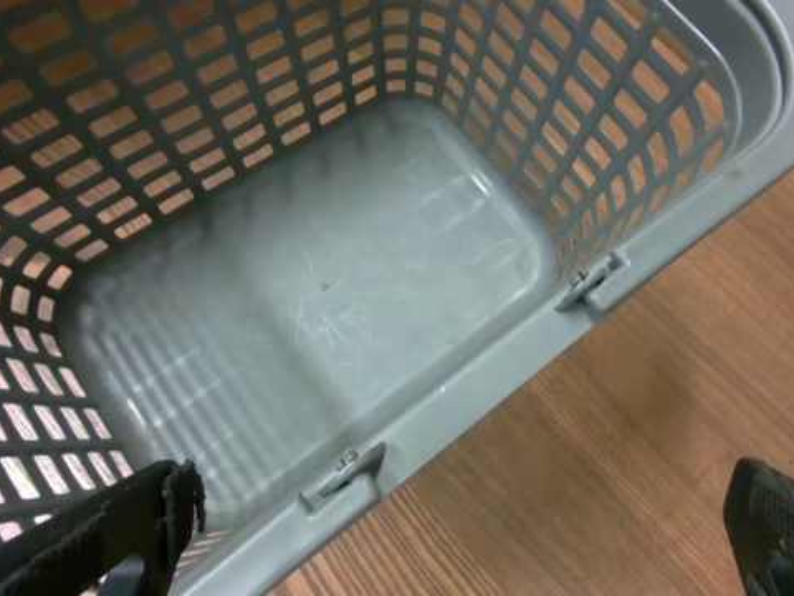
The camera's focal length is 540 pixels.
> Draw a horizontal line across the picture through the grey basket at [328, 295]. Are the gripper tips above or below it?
The gripper tips appear below the grey basket at [328, 295] in the picture.
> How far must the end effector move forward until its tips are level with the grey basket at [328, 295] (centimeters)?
32 centimeters.
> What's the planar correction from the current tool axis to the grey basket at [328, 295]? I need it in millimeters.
It's 104 millimeters to the left and 115 millimeters down.
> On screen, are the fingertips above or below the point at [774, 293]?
The fingertips appear below the point at [774, 293] in the picture.
